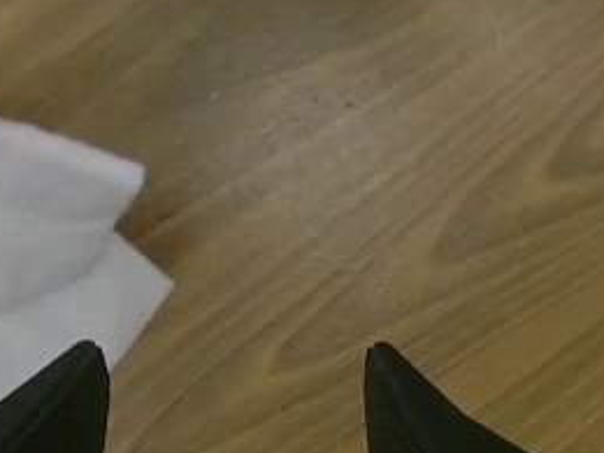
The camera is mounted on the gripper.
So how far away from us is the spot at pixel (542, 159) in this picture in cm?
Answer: It's 22.0 cm away.
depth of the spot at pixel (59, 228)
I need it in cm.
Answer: That's 15.9 cm.
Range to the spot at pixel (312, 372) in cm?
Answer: It's 21.1 cm away.
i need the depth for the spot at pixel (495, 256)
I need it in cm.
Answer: Close to 22.2 cm.
